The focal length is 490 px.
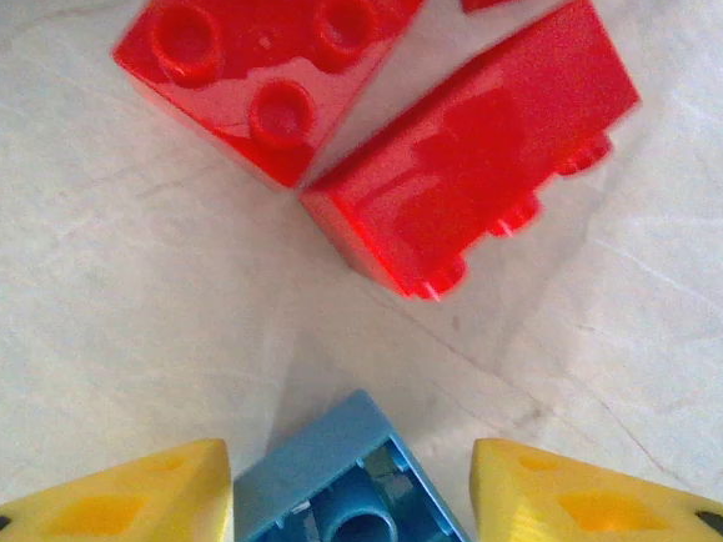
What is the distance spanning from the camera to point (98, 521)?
6.9 centimetres

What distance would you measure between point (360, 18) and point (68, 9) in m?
0.05

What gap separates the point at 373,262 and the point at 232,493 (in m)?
0.05

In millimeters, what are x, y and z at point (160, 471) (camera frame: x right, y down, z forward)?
(-31, 31, 74)

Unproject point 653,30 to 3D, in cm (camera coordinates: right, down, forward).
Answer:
(6.5, -5.4, 11.1)

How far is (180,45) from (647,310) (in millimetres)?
117

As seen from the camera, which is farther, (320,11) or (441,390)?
(441,390)

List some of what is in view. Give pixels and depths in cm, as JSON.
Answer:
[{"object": "blue brick", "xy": [330, 503], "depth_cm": 8.1}]

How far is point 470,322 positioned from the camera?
109 mm

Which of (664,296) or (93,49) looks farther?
(664,296)

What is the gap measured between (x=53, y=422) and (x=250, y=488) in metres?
0.04

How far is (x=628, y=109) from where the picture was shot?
0.248 ft

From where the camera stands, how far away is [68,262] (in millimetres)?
86

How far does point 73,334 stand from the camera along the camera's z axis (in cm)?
8.7

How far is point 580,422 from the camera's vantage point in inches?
4.73

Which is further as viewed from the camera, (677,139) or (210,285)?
(677,139)

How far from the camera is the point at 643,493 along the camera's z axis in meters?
0.07

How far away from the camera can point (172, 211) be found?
0.09 m
